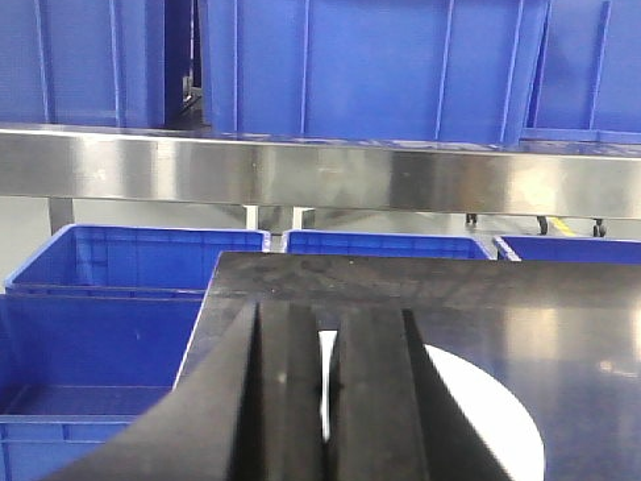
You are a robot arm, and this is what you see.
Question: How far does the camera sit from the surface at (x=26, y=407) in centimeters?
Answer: 111.8

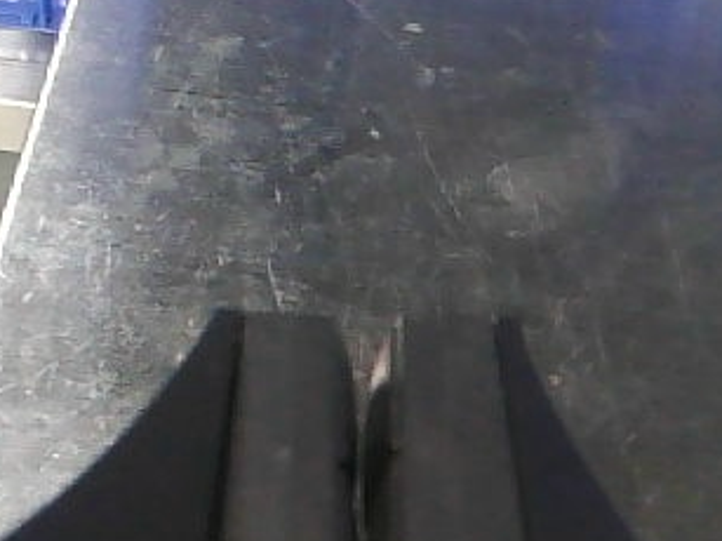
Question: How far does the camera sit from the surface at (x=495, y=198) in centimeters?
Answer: 29.9

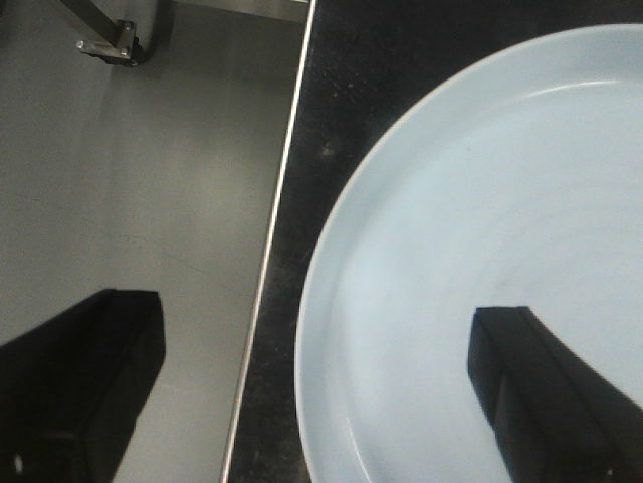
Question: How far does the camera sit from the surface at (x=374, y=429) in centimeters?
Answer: 15.3

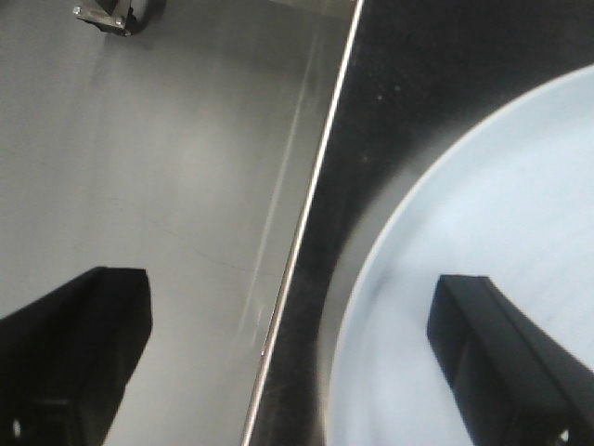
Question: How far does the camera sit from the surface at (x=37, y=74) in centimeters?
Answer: 100.7

